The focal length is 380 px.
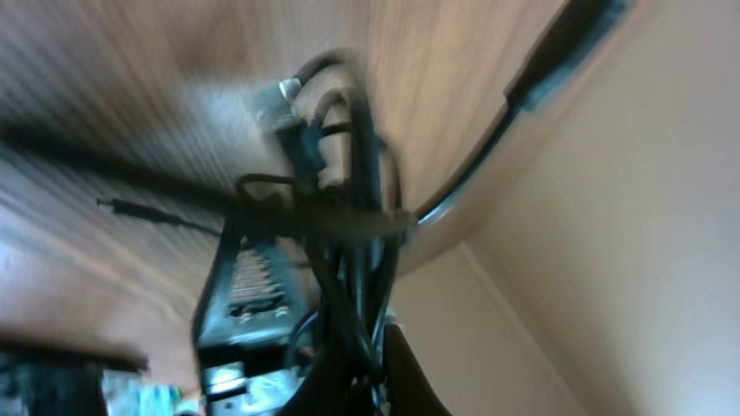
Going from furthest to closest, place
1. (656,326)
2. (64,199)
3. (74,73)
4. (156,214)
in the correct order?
(656,326), (156,214), (64,199), (74,73)

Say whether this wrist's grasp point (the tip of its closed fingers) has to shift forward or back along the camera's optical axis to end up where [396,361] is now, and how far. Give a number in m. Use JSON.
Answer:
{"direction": "back", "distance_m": 0.023}

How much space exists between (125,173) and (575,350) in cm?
95.9

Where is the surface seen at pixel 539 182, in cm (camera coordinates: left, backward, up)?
(-32.7, -72.4, 5.3)

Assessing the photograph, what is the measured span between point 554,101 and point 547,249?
1.204 ft

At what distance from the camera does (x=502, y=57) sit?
366 mm

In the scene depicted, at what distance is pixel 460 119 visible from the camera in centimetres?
43.0

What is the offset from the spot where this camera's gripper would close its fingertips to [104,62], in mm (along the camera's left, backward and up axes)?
(128, -85, 105)

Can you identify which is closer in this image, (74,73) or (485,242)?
(74,73)

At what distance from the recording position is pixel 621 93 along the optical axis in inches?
20.22

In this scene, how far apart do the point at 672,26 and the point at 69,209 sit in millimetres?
615

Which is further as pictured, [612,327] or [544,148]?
[612,327]

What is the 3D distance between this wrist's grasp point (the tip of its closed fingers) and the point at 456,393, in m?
0.943

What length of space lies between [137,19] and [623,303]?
2.650 feet

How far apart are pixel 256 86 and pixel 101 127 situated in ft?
0.295

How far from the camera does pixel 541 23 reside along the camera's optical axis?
35.3 centimetres

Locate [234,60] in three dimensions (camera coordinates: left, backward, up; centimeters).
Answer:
(7.9, -21.7, 8.6)

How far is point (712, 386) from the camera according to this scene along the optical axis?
60.2 cm

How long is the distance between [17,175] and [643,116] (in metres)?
0.646

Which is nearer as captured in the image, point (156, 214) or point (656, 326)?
point (156, 214)

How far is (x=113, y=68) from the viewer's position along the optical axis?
0.184 meters

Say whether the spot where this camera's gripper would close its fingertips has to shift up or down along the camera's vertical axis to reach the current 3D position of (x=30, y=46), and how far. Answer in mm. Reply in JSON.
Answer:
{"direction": "up", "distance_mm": 104}

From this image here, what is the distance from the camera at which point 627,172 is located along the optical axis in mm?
560

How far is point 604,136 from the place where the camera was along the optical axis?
22.30 inches

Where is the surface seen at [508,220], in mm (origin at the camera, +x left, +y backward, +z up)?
(-318, -865, -25)

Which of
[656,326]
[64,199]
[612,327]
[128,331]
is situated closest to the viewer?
[64,199]

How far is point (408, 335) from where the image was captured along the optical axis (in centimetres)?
96.4
